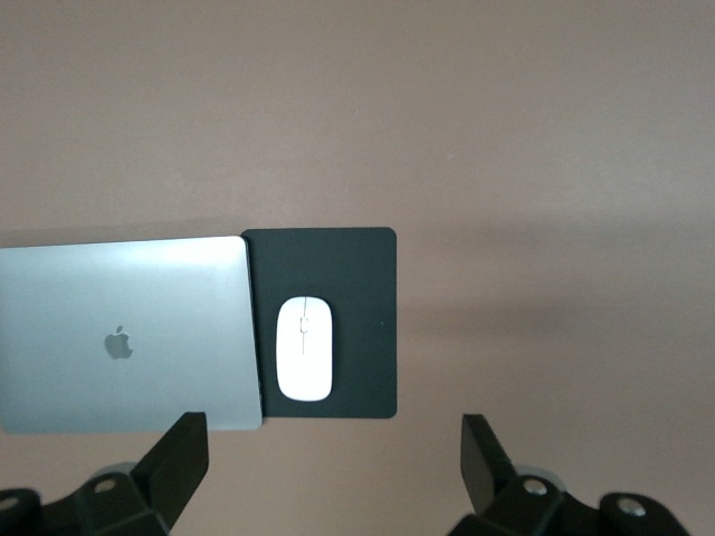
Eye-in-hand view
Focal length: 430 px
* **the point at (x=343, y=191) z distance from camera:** 44.0 cm.
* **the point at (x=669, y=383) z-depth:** 45.1 cm.
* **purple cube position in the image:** Not in this picture.
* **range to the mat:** 45.7 cm.
